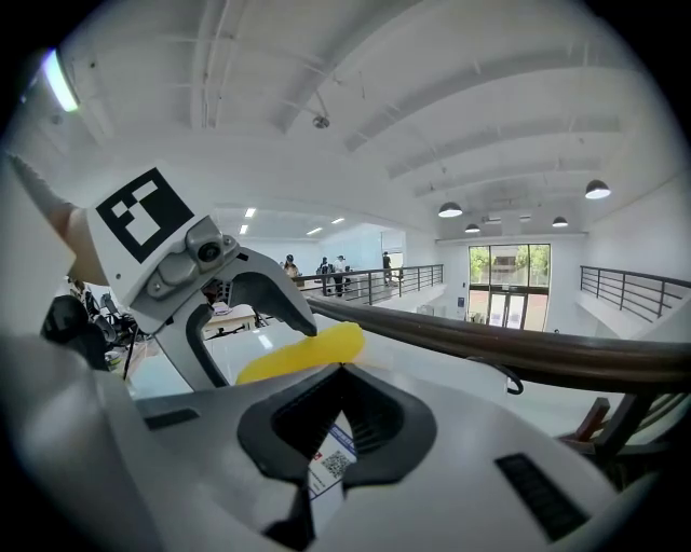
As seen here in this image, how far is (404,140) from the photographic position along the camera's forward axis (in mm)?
2664

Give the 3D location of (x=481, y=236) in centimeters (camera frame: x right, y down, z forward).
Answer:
(525.5, -167.9, 519.6)

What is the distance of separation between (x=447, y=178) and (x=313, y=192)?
12.379ft

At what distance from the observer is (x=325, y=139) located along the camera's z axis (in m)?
2.555

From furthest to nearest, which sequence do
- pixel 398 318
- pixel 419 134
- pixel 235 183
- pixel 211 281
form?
1. pixel 419 134
2. pixel 235 183
3. pixel 398 318
4. pixel 211 281

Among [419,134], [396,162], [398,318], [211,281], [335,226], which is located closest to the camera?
[211,281]

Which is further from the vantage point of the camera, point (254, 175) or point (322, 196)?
point (322, 196)

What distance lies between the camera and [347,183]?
3139 mm

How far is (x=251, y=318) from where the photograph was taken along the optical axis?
4.694ft

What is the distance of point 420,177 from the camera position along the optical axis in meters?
3.829

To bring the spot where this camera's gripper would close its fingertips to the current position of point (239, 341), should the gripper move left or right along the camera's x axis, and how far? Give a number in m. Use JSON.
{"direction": "left", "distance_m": 0.212}

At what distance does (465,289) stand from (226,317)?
25.321 feet

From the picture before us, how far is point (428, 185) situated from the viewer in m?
4.219

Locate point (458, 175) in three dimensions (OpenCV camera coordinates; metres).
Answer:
(3.039, -2.838, 3.464)

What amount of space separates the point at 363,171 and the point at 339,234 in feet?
7.792

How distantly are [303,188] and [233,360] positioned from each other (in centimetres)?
300.1

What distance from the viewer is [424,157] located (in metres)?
3.070

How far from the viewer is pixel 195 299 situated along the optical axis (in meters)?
0.104

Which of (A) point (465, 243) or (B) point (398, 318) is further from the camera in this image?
(A) point (465, 243)

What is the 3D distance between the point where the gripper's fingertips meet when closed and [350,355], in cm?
8.7

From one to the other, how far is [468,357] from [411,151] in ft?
14.123

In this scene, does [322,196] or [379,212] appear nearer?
[322,196]

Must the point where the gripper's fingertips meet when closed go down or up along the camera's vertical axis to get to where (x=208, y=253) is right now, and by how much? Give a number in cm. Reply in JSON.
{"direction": "up", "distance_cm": 7.4}

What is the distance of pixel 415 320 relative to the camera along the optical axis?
346 mm

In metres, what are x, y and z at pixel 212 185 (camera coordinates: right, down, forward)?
(-1.897, -1.329, 1.735)

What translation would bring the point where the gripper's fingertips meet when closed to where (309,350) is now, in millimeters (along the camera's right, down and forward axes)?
(-32, 22, 55)

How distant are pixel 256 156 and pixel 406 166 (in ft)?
10.984
